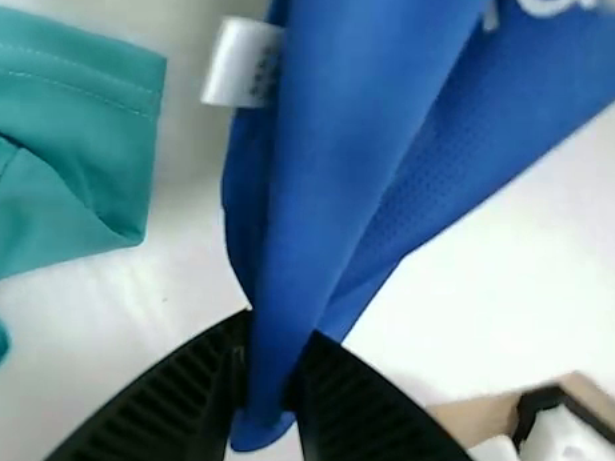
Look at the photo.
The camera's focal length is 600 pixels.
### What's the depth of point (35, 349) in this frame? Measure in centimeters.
Approximately 19.9 centimeters.

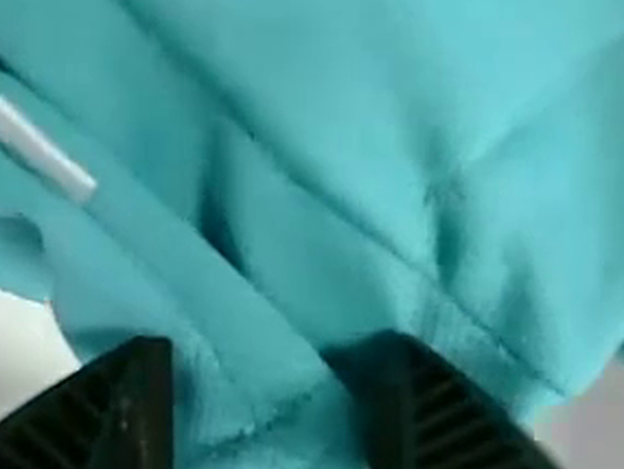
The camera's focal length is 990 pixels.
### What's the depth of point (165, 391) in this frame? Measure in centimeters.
Approximately 13.0 centimeters.

